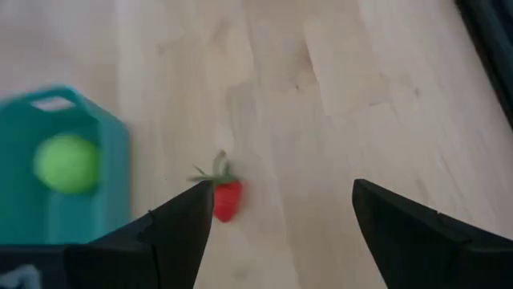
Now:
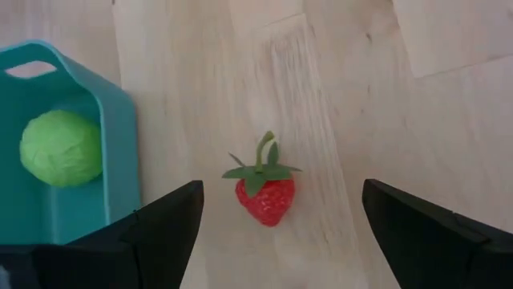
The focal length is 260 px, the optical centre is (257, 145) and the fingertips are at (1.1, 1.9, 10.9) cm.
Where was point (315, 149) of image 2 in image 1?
[259, 165]
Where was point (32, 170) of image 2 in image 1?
[43, 179]
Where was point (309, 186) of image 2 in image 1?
[255, 192]
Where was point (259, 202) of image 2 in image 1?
[215, 202]
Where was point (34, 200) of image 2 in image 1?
[38, 206]
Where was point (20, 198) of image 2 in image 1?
[27, 203]
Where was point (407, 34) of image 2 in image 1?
[322, 86]
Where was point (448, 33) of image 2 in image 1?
[348, 86]
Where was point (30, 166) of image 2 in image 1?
[41, 175]
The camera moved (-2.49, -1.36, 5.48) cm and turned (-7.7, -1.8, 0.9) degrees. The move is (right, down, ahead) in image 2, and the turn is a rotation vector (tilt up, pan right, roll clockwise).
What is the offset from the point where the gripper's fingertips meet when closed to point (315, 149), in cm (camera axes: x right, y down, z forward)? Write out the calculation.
In image 1: (259, 165)
Lens distortion: small
Corrected for the turn = (259, 165) rotated by (7.7, 1.8, -0.9) degrees = (267, 130)
Shift in x = 267 - 315 = -48 px
Pixels from centre = 267 - 257 = 10 px
Depth = (focal length × move right - pixels from centre × move ahead) / shift = (260 × (-2.49) - 10 × 5.48) / (-48) = (-647.4 - 54.8) / (-48) = -702.2 / (-48) = 14.6 cm
Right of the camera = (x - centre x) × depth / focal length = (315 - 257) × 14.6 / 260 = 3.3 cm
Down from the camera = (y - centre y) × depth / focal length = (149 - 145) × 14.6 / 260 = 0.2 cm
Offset = (right, down, depth) - fingertips = (3.3, 0.2, 14.6) - (1.1, 1.9, 10.9) = (2.2, -1.7, 3.7) cm
If I closed now, would that point be between the fingertips? no
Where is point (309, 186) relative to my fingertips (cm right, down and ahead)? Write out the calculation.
In image 1: (255, 192)
Lens distortion: small
Corrected for the turn = (255, 192) rotated by (7.7, 1.8, -0.9) degrees = (264, 157)
Shift in x = 264 - 309 = -45 px
Pixels from centre = 264 - 257 = 7 px
Depth = (focal length × move right - pixels from centre × move ahead) / shift = (260 × (-2.49) - 7 × 5.48) / (-45) = (-647.4 - 38.36) / (-45) = -685.76 / (-45) = 15.2 cm
Right of the camera = (x - centre x) × depth / focal length = (309 - 257) × 15.2 / 260 = 3.0 cm
Down from the camera = (y - centre y) × depth / focal length = (186 - 145) × 15.2 / 260 = 2.4 cm
Offset = (right, down, depth) - fingertips = (3.0, 2.4, 15.2) - (1.1, 1.9, 10.9) = (1.9, 0.5, 4.3) cm
If I closed now, would that point be between the fingertips? no
